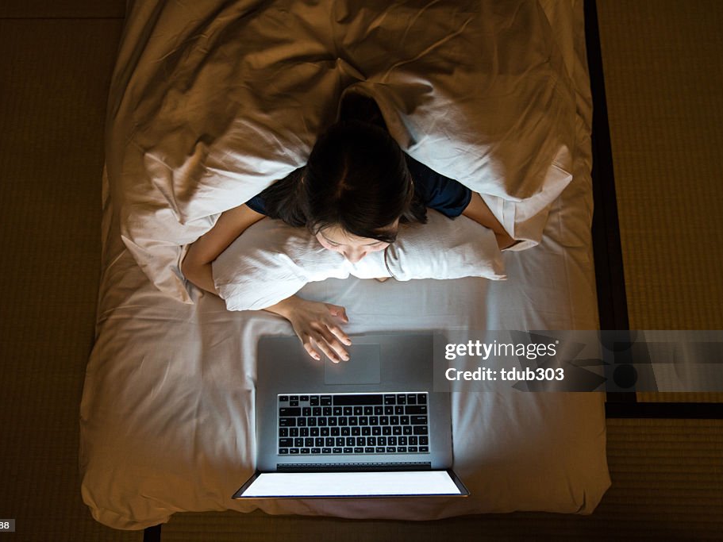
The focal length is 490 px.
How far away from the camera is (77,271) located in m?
1.30

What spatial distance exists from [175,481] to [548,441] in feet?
2.63

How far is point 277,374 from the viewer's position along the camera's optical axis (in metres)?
1.09

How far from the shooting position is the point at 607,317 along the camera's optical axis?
4.07 ft

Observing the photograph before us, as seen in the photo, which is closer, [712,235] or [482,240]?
[482,240]

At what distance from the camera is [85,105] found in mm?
1388

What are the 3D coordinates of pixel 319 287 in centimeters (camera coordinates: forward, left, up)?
(115, 10, -4)

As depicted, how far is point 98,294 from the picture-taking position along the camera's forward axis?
47.1 inches

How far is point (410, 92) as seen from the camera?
818 millimetres

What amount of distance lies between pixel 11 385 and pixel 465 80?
4.29 ft

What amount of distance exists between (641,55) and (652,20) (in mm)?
114

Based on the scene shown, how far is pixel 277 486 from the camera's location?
98cm

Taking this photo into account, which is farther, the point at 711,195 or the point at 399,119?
the point at 711,195

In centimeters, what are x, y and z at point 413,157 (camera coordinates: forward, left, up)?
(86, -9, 20)

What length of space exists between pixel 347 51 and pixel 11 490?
1300 millimetres

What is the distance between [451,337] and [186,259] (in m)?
0.62

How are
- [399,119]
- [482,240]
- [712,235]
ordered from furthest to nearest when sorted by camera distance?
1. [712,235]
2. [482,240]
3. [399,119]

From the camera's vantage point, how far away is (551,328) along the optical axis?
1100 millimetres

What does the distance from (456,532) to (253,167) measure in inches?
36.8

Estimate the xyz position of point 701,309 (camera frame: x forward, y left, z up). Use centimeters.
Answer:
(122, -84, -10)

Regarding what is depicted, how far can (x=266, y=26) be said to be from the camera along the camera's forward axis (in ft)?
2.97

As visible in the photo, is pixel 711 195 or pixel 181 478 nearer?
pixel 181 478

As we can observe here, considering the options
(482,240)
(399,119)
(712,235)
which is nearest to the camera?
(399,119)
